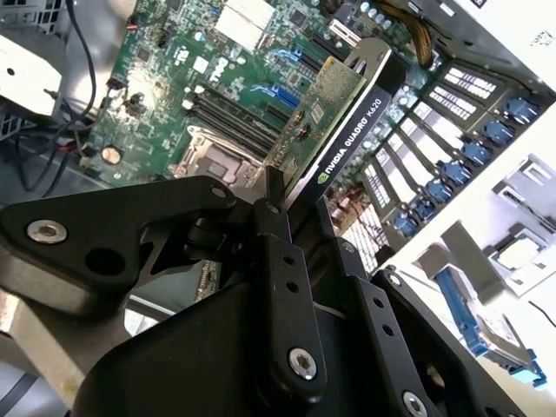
Between the surface at (232, 19) and the surface at (88, 92), the one closer to the camera is the surface at (232, 19).
The actual distance between the surface at (76, 312) and the surface at (546, 191) is close to 53 centimeters.
From the viewpoint of this photo, the surface at (267, 298) is 7 centimeters away.
The estimated depth of the surface at (493, 383) from the camera is 8 centimeters.
Comparing the surface at (76, 312) and the surface at (63, 145), the more distant object is the surface at (63, 145).
